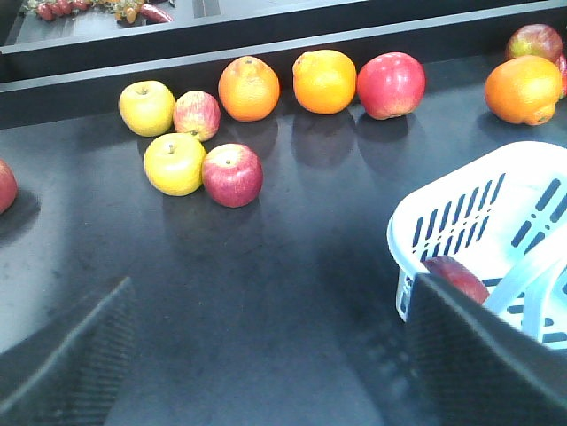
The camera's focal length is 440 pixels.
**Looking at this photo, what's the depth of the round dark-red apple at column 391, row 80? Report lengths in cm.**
59.8

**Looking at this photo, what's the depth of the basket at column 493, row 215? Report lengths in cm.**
46.6

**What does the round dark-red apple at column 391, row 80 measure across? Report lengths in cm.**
9.4

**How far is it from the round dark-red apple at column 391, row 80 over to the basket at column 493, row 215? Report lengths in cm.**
23.2

